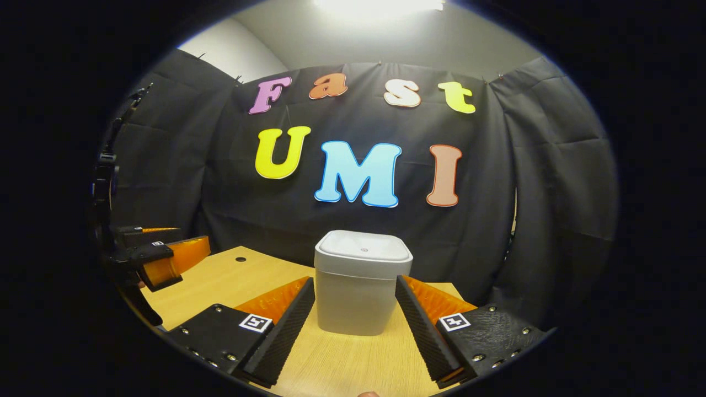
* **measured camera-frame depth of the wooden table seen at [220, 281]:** 43.4 centimetres
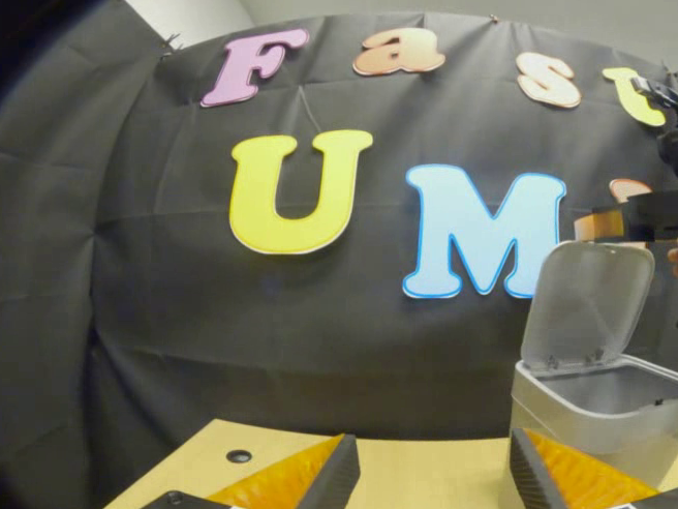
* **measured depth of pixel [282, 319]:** 71.4 centimetres
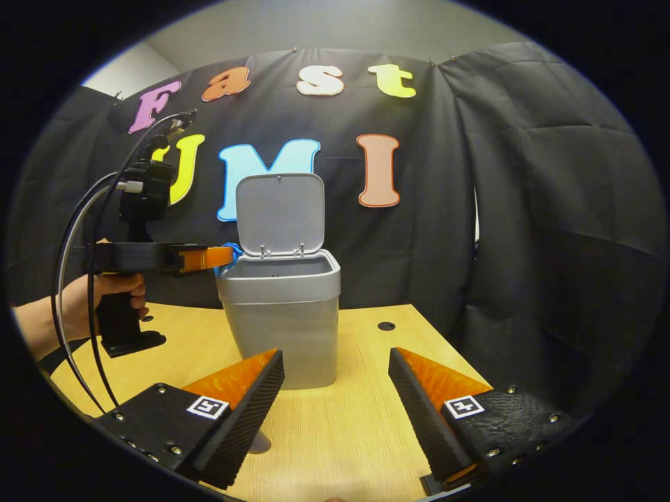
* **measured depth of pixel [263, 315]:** 31.5 centimetres
